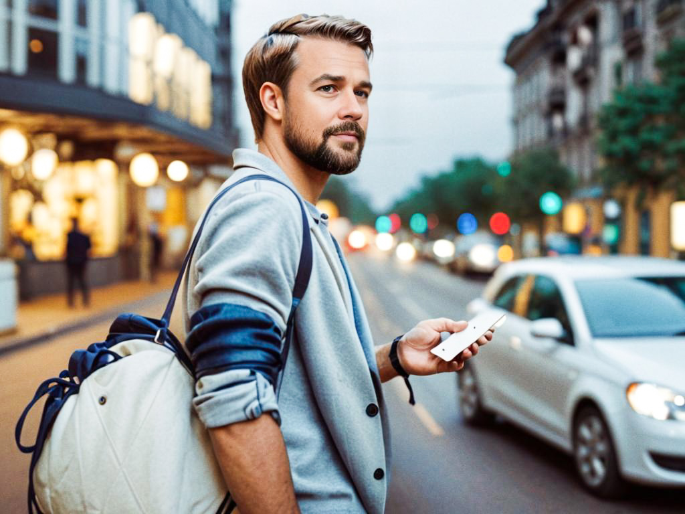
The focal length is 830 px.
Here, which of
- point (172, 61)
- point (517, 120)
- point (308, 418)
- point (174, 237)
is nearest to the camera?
point (308, 418)

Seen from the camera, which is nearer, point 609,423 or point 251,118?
point 251,118

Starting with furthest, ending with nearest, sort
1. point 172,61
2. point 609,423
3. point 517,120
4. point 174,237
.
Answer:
point 517,120, point 174,237, point 172,61, point 609,423

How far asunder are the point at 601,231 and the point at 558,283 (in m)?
37.1

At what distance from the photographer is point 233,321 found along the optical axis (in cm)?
150

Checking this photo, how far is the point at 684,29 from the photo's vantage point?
29.8m

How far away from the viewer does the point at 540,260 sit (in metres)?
7.55

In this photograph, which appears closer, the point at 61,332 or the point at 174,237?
the point at 61,332

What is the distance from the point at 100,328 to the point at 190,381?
48.1 feet

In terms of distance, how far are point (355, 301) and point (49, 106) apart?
19.2 meters

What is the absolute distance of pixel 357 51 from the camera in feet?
6.23

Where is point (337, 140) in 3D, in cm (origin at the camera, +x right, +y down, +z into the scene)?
(-1, -26, 187)

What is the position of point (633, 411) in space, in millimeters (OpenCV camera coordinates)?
(1798, 958, 5164)

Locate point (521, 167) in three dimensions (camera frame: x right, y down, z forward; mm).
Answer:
(8943, -4463, 41719)

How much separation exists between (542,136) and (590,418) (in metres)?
53.2

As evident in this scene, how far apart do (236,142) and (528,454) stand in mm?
40045

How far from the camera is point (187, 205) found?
40125mm

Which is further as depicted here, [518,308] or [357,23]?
[518,308]

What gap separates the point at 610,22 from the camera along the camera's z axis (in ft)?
132

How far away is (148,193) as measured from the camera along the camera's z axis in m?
24.9

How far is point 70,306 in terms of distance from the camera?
18.6 metres

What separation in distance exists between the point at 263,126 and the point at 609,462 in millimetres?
4269

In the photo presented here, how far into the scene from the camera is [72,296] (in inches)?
729
